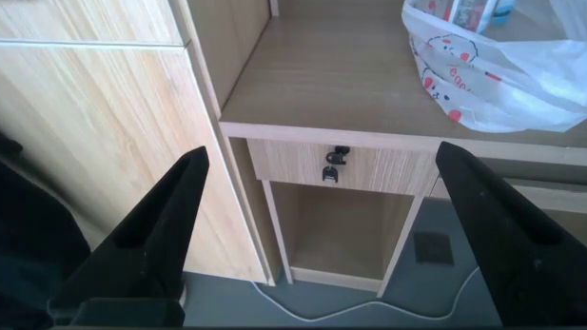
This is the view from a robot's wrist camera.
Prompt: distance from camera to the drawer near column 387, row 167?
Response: Around 0.469 m

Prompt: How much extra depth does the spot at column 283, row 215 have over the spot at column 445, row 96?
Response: Around 0.288 m

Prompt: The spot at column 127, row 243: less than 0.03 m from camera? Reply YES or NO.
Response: NO

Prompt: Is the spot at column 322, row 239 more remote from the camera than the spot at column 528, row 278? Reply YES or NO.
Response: YES

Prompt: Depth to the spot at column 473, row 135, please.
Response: Around 0.395 m

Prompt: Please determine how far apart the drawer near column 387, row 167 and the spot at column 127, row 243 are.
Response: Around 0.427 m

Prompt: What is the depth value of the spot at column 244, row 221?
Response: Around 0.630 m

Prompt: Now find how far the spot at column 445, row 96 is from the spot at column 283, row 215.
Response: Around 0.414 m

